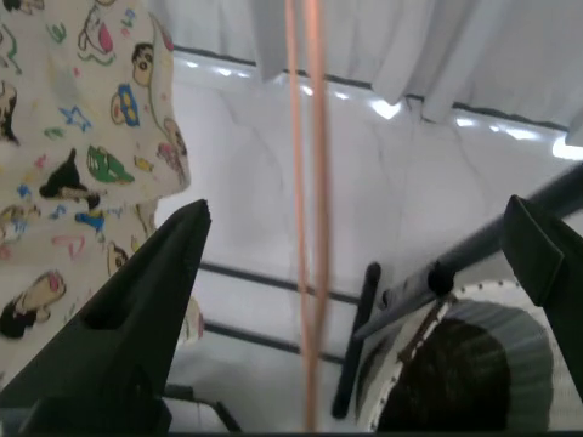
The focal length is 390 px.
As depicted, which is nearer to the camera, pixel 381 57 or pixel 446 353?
pixel 446 353

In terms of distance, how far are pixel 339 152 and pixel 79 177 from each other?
957 mm

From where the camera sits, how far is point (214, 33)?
4.152 ft

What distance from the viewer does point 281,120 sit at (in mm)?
1271

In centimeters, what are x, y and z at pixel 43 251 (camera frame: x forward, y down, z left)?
(34.4, 2.8, 20.5)

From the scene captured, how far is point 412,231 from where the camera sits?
3.767 ft

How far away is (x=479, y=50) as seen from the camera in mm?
968

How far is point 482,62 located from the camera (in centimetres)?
106.3

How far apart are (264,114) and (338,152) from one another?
0.270 metres

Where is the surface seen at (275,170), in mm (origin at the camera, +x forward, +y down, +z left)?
(1214, -147, 45)

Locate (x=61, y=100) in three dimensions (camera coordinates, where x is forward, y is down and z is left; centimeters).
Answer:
(33.4, -9.7, 18.6)

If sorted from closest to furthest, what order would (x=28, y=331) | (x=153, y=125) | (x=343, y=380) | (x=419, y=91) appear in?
(x=28, y=331)
(x=153, y=125)
(x=343, y=380)
(x=419, y=91)

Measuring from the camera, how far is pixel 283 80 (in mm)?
1310

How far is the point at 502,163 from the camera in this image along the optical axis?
4.001 ft

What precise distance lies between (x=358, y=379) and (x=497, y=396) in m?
0.332

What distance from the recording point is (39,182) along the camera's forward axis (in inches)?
12.56

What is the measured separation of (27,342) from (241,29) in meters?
1.125

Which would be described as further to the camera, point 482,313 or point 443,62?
point 443,62

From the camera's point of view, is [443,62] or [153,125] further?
[443,62]

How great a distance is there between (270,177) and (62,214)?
877 mm

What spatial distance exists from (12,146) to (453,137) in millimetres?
1219

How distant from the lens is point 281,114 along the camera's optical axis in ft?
4.193

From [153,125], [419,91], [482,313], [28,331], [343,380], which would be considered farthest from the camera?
[419,91]
